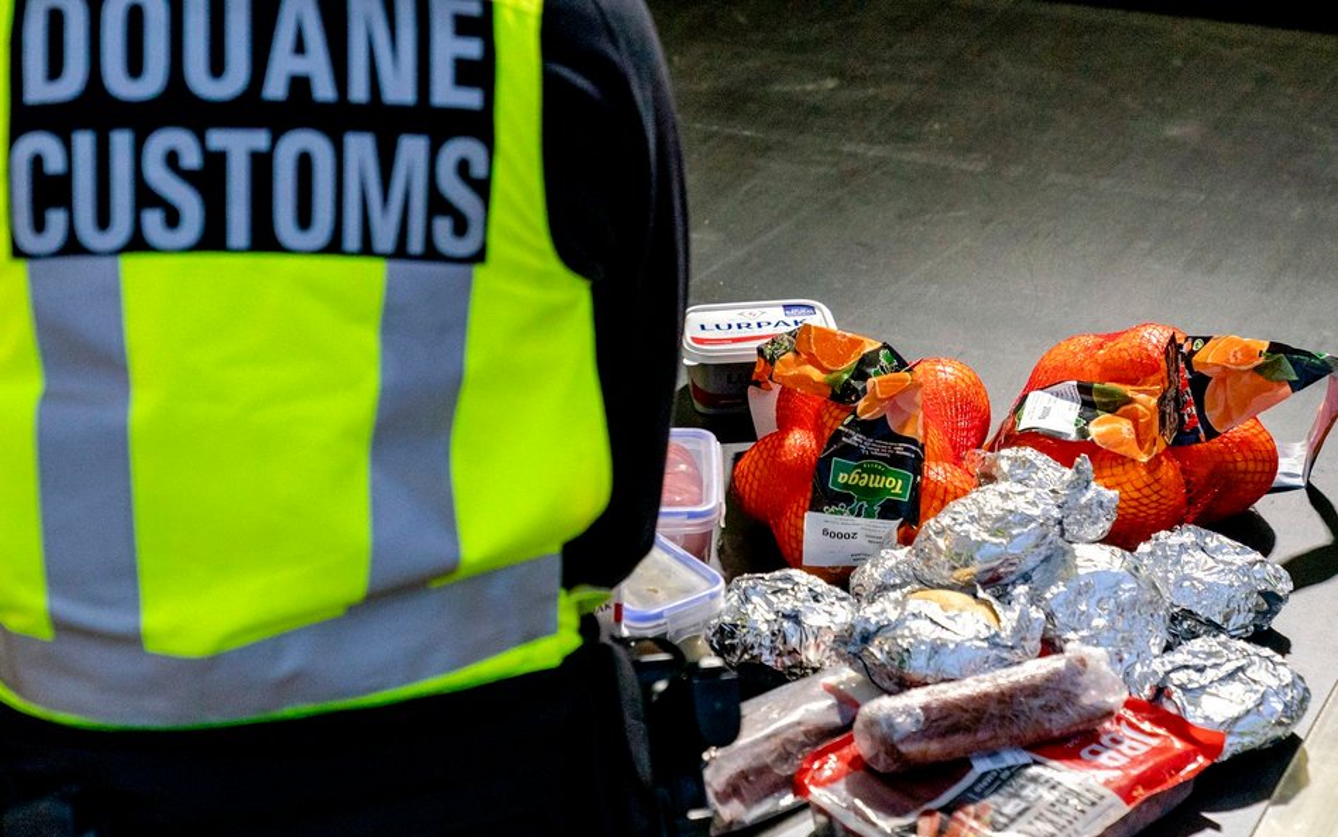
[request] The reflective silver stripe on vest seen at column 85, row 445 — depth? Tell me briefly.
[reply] Close to 129 cm.
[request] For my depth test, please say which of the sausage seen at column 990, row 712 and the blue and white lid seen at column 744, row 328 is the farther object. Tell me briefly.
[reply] That would be the blue and white lid.
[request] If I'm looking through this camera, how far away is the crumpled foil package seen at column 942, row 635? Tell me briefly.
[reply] I'd say 174 cm.
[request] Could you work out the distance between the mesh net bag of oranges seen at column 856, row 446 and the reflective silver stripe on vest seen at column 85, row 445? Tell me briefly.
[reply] approx 80 cm
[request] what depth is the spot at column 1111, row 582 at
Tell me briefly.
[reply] 181 cm.
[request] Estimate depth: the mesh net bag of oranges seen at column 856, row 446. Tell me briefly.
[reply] Estimated at 193 cm.
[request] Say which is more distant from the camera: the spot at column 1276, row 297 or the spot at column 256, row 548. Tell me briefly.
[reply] The spot at column 1276, row 297, it's more distant.
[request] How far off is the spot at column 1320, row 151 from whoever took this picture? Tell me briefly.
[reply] Depth: 283 cm.
